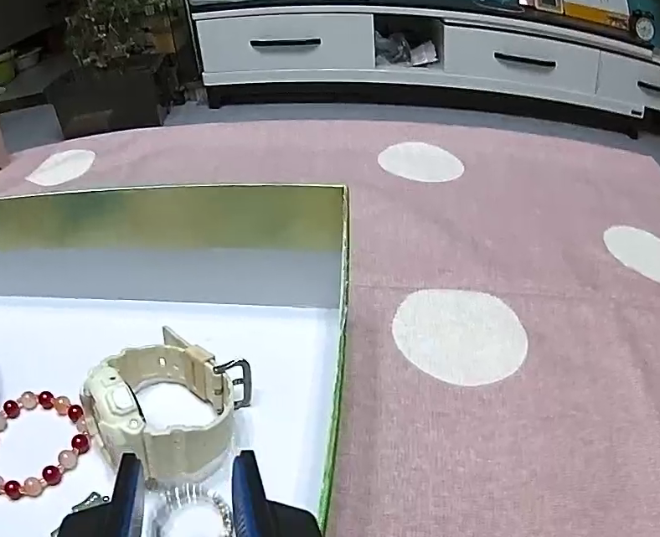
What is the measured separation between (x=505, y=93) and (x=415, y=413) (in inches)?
69.40

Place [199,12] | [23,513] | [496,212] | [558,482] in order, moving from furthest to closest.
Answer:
[199,12] → [496,212] → [558,482] → [23,513]

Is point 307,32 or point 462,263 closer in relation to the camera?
point 462,263

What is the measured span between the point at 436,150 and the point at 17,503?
409 mm

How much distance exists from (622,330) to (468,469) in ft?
0.47

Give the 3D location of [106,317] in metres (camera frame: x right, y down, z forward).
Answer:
(-0.122, 0.026, 0.263)

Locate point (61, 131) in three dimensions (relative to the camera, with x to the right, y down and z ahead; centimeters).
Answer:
(-103.0, -57.9, 181.1)

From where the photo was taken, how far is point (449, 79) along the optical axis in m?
1.71

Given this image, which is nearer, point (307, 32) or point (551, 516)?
point (551, 516)

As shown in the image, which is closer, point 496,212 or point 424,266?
point 424,266

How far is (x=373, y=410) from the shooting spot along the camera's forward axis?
0.22 meters

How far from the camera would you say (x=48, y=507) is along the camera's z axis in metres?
0.17

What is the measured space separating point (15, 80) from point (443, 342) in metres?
3.41

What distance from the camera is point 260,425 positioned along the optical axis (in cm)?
21.2

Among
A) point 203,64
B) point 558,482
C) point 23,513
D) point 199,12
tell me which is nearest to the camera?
point 23,513

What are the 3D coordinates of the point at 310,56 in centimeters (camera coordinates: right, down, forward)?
(-3.3, -72.6, 167.6)

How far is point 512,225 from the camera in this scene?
0.35 m

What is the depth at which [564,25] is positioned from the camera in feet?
5.11

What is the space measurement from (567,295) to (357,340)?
0.456 feet

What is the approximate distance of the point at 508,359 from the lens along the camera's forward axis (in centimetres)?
24.9

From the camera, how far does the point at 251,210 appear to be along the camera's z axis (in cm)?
23.8

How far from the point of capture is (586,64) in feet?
5.30

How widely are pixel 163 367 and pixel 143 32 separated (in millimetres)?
1882
